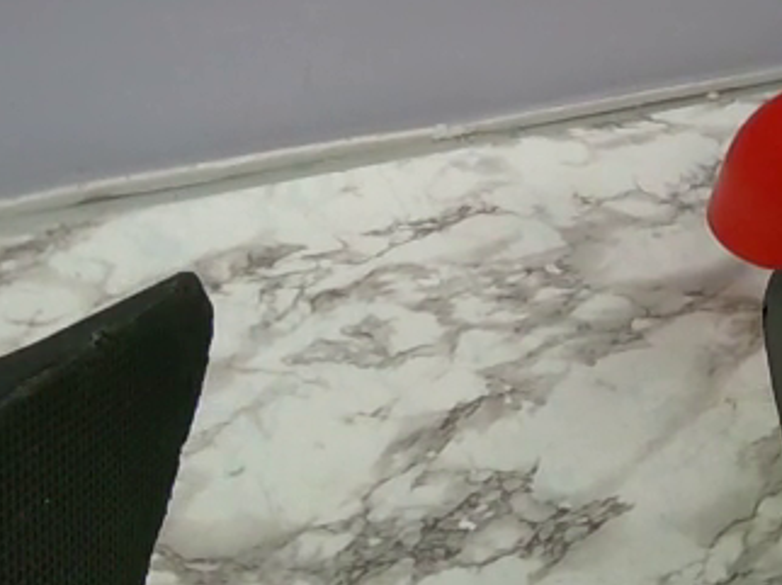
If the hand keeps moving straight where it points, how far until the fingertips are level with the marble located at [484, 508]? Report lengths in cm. Approximately 10.9 cm.
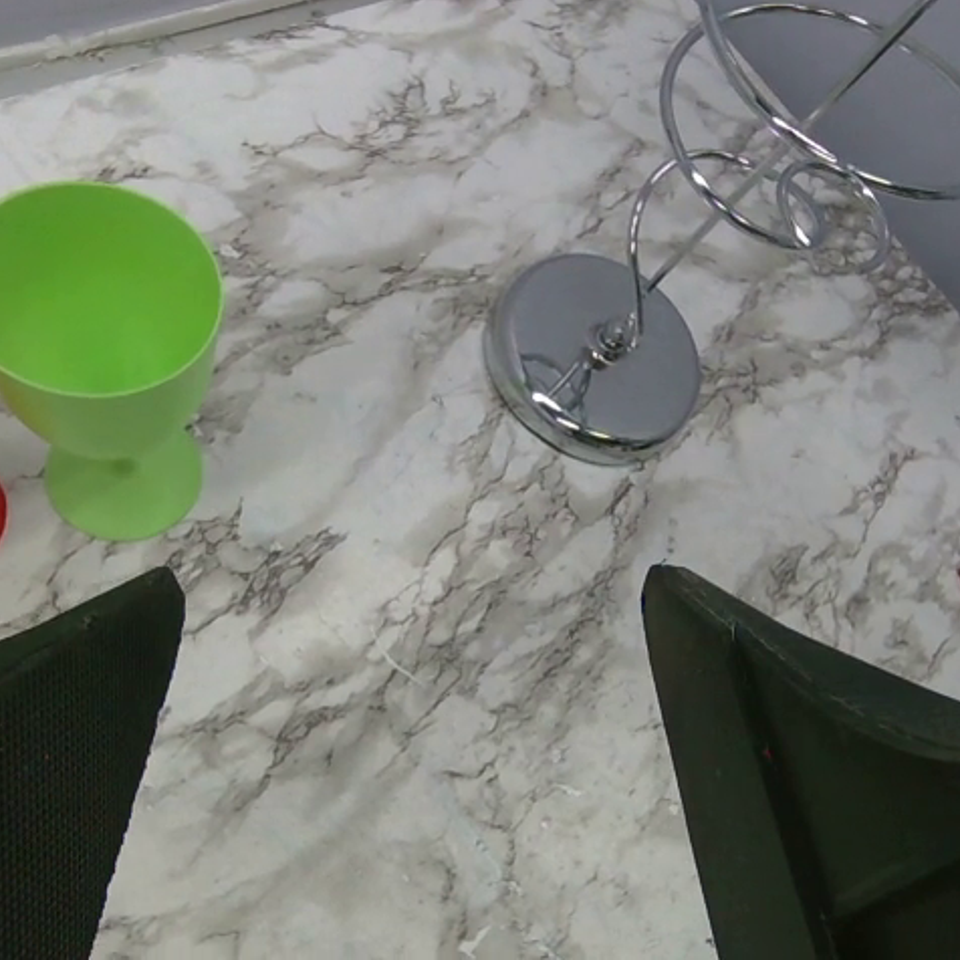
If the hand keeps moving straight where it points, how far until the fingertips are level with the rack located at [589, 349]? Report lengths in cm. Approximately 30.0 cm.
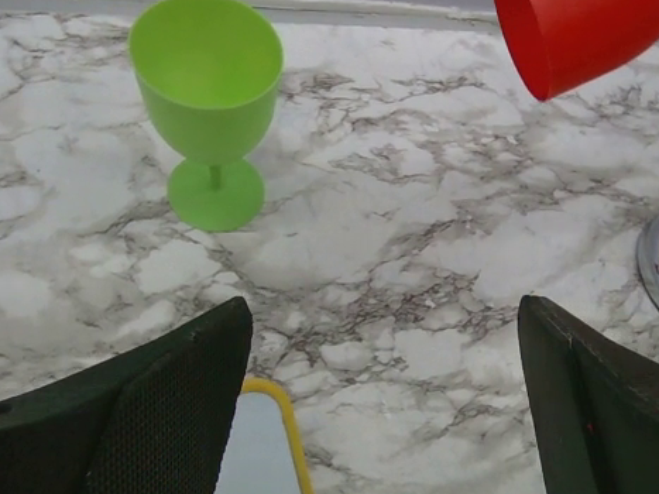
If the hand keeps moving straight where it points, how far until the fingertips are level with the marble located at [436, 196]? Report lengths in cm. Approximately 27.6 cm.
